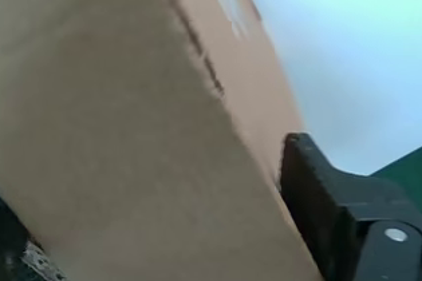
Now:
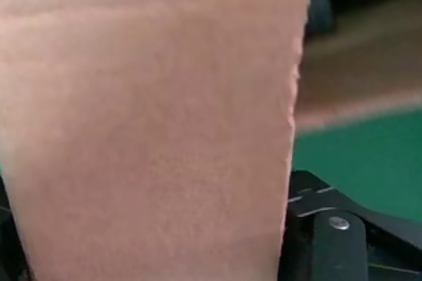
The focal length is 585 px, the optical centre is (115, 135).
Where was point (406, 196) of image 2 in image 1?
hidden
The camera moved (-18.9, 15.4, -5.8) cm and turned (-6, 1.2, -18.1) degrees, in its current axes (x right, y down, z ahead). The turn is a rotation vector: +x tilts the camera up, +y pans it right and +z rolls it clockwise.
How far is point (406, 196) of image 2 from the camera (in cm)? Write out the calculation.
In image 1: hidden, so can't triangulate
Estimated depth ≈ 135.7 cm
